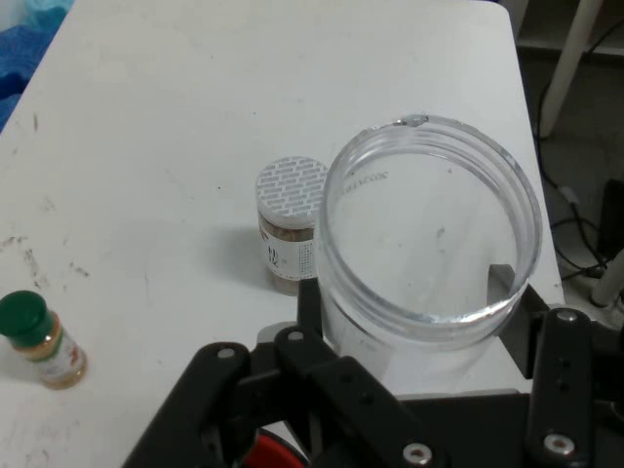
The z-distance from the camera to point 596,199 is 130.7 cm.
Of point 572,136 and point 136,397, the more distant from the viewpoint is point 572,136.
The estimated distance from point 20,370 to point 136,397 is 10.2 cm.
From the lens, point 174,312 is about 52.7 cm away.
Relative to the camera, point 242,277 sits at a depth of 54.9 cm.
